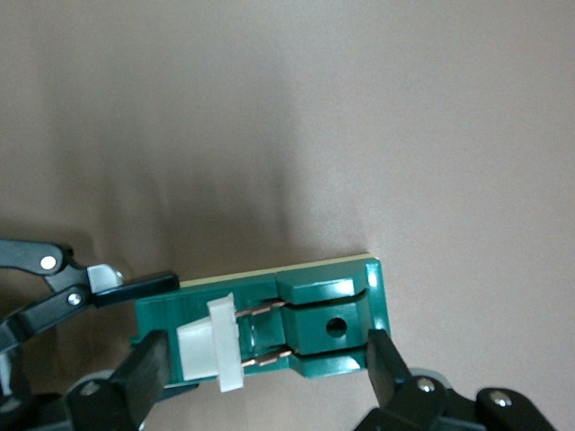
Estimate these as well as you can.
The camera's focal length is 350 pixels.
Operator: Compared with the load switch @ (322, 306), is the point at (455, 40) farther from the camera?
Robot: yep
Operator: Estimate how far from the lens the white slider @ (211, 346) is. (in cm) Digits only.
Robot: 14.5
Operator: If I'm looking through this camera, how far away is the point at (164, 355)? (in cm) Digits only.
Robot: 14.8
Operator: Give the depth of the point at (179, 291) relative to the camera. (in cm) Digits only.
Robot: 16.7
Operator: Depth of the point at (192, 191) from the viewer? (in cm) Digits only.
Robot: 19.0
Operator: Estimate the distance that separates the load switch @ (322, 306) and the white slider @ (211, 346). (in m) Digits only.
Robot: 0.050
